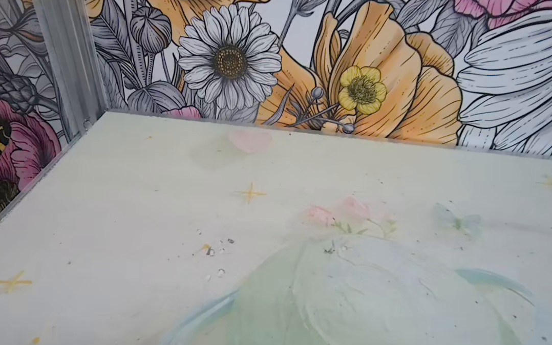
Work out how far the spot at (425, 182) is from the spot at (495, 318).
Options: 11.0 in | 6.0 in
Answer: 6.0 in
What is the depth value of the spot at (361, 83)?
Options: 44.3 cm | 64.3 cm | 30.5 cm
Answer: 44.3 cm
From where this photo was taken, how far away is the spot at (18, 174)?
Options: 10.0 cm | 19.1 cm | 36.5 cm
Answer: 36.5 cm
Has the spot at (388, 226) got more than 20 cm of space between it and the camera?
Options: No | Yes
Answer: Yes
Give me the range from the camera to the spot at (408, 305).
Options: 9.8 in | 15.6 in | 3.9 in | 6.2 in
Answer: 9.8 in
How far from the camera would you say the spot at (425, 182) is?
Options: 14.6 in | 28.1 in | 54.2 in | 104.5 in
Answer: 14.6 in
